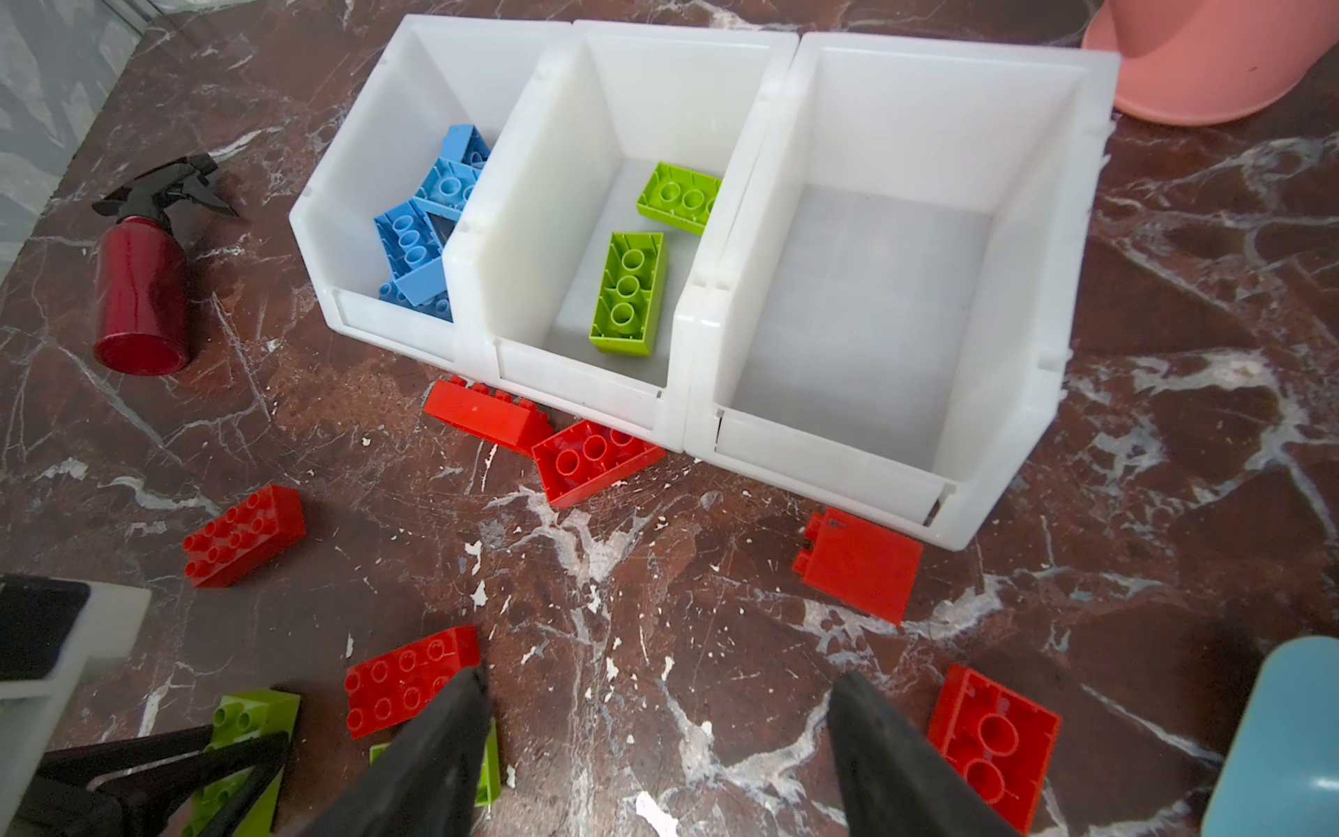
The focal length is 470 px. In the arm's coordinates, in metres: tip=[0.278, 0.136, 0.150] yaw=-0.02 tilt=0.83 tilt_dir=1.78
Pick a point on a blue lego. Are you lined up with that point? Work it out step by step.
Blue lego: at (448, 184)
Spot straight below the gripper: (718, 636)
Offset right in the picture ≈ -0.145 m
Offset up in the picture ≈ 0.237 m
Picture right, in the arm's axes = (cos(yaw), sin(yaw)) = (cos(-0.02), sin(-0.02)) = (1.000, -0.020)
Picture up, in the arm's axes = (-sin(yaw), cos(yaw)) = (0.020, 1.000)
Move = offset right × picture right + offset up × picture up = -0.145 × (1.000, -0.020) + 0.237 × (0.020, 1.000) = (-0.140, 0.240) m
Goal = tip + move = (0.278, 0.136) + (-0.140, 0.240) = (0.138, 0.376) m
Distance to move = √((-0.140)² + 0.240²) = 0.278 m
Lined up (within 0.02 m)? 0.278 ≥ 0.02, so no
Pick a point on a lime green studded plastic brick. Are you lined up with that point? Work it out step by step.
Lime green studded plastic brick: at (625, 323)
Spot straight below the gripper: (718, 636)
Offset right in the picture ≈ -0.040 m
Offset up in the picture ≈ 0.146 m
Picture right, in the arm's axes = (cos(yaw), sin(yaw)) = (cos(-0.02), sin(-0.02)) = (1.000, -0.020)
Picture up, in the arm's axes = (-sin(yaw), cos(yaw)) = (0.020, 1.000)
Move = offset right × picture right + offset up × picture up = -0.040 × (1.000, -0.020) + 0.146 × (0.020, 1.000) = (-0.037, 0.147) m
Goal = tip + move = (0.278, 0.136) + (-0.037, 0.147) = (0.241, 0.283) m
Distance to move = √((-0.037)² + 0.147²) = 0.152 m
Lined up (within 0.02 m)? 0.152 ≥ 0.02, so no
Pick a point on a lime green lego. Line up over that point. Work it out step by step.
Lime green lego: at (253, 713)
Spot straight below the gripper: (718, 636)
Offset right in the picture ≈ -0.240 m
Offset up in the picture ≈ -0.036 m
Picture right, in the arm's axes = (cos(yaw), sin(yaw)) = (cos(-0.02), sin(-0.02)) = (1.000, -0.020)
Picture up, in the arm's axes = (-sin(yaw), cos(yaw)) = (0.020, 1.000)
Move = offset right × picture right + offset up × picture up = -0.240 × (1.000, -0.020) + (-0.036) × (0.020, 1.000) = (-0.241, -0.031) m
Goal = tip + move = (0.278, 0.136) + (-0.241, -0.031) = (0.037, 0.105) m
Distance to move = √((-0.241)² + (-0.031)²) = 0.243 m
Already lined up (within 0.02 m)? 0.243 ≥ 0.02, so no
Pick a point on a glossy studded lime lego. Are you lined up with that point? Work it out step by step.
Glossy studded lime lego: at (495, 782)
Spot straight below the gripper: (718, 636)
Offset right in the picture ≈ -0.108 m
Offset up in the picture ≈ -0.060 m
Picture right, in the arm's axes = (cos(yaw), sin(yaw)) = (cos(-0.02), sin(-0.02)) = (1.000, -0.020)
Picture up, in the arm's axes = (-sin(yaw), cos(yaw)) = (0.020, 1.000)
Move = offset right × picture right + offset up × picture up = -0.108 × (1.000, -0.020) + (-0.060) × (0.020, 1.000) = (-0.109, -0.058) m
Goal = tip + move = (0.278, 0.136) + (-0.109, -0.058) = (0.169, 0.078) m
Distance to move = √((-0.109)² + (-0.058)²) = 0.123 m
Lined up (within 0.02 m)? 0.123 ≥ 0.02, so no
